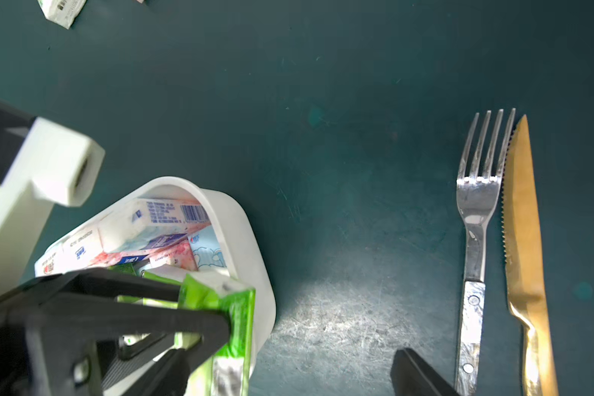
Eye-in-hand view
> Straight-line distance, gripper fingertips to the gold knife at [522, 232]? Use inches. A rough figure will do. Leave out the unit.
7
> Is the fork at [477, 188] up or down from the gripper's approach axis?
up
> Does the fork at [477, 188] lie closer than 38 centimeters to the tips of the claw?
Yep.
